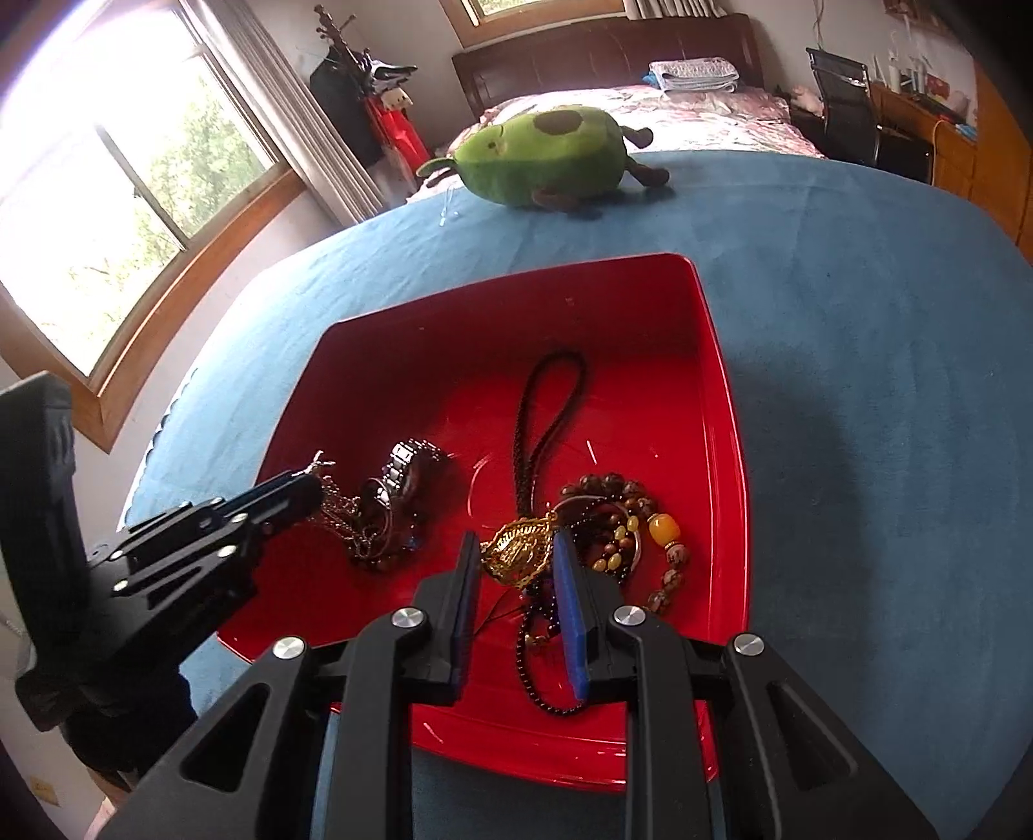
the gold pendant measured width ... 2.7 centimetres
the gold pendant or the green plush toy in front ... the gold pendant
